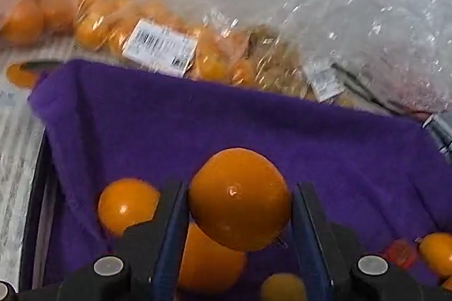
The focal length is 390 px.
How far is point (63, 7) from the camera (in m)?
0.32
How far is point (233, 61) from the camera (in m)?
0.34
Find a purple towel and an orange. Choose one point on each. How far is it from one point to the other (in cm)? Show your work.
Purple towel: at (383, 181), depth ~ 30.7 cm
Orange: at (239, 198), depth ~ 11.1 cm
Difference in the image plane ~ 13.0 cm
Depth difference = 30.7 - 11.1 = 19.6 cm
Total distance = sqrt(difference in the image plane**2 + depth difference**2) = sqrt(13.0**2 + 19.6**2) = 23.5 cm
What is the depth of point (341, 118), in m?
0.33
